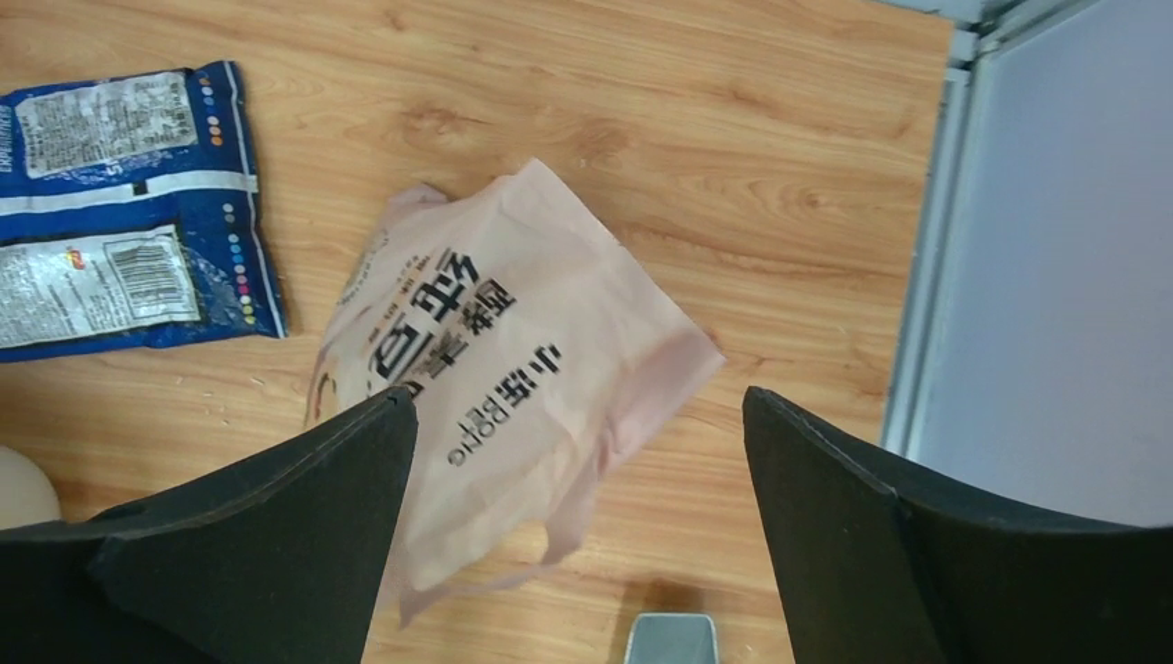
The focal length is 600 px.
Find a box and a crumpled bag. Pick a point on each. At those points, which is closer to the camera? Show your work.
Box: pixel (125, 208), depth ≈ 35.3 cm
Crumpled bag: pixel (527, 374), depth ≈ 25.9 cm
Compare the depths: 25.9 < 35.3
Closer to the camera: crumpled bag
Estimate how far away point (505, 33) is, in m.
0.408
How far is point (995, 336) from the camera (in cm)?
43.7
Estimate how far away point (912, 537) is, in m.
0.072
